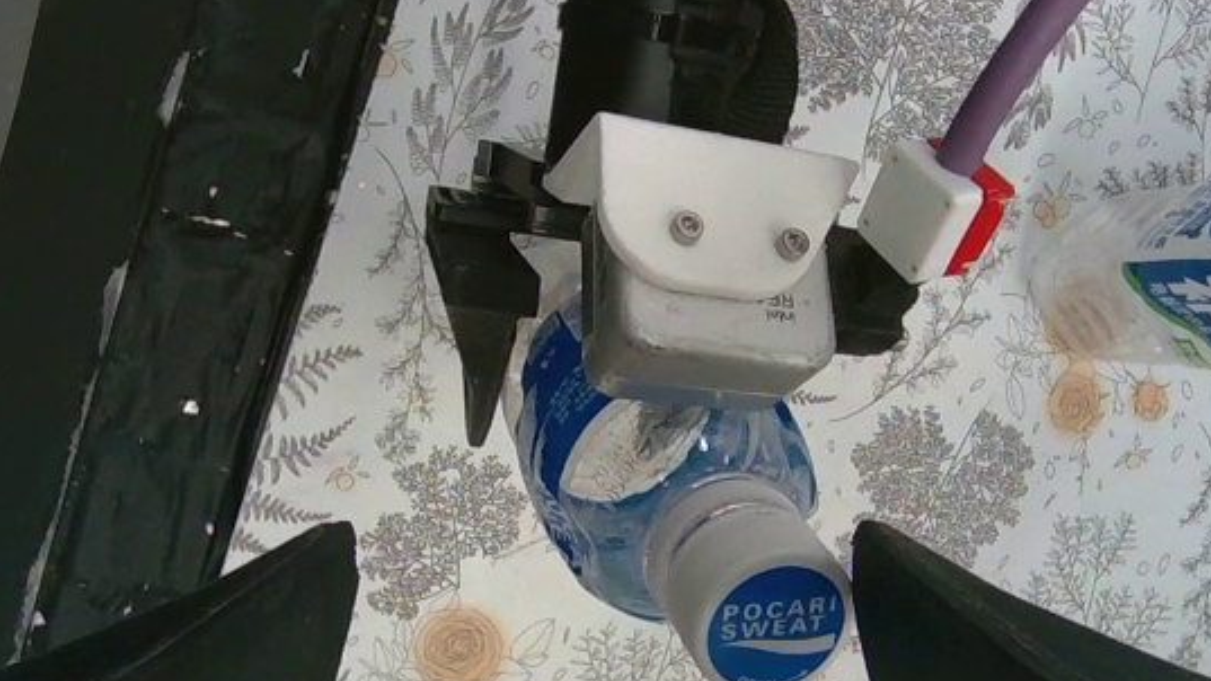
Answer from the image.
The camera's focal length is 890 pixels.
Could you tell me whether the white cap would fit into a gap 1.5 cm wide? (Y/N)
N
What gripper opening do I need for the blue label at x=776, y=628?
2.4 cm
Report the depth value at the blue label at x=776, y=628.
14.6 cm
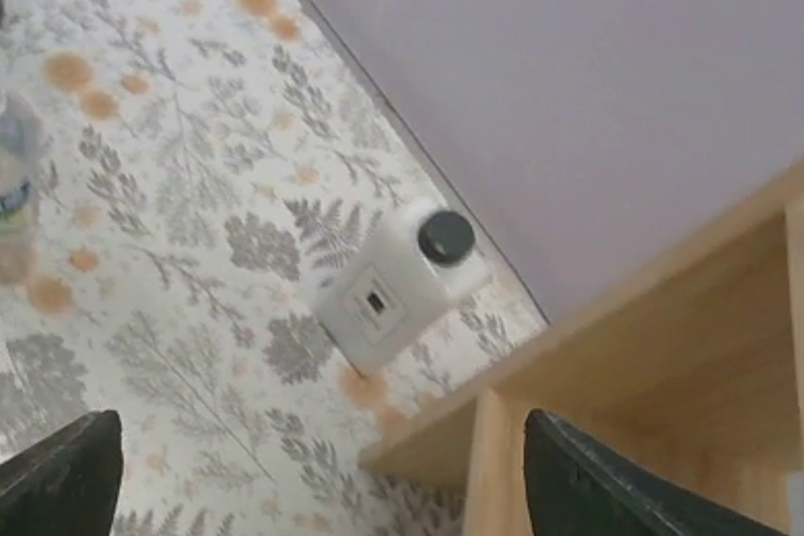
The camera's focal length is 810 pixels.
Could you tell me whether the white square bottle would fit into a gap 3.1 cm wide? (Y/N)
N
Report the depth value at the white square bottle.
52.1 cm
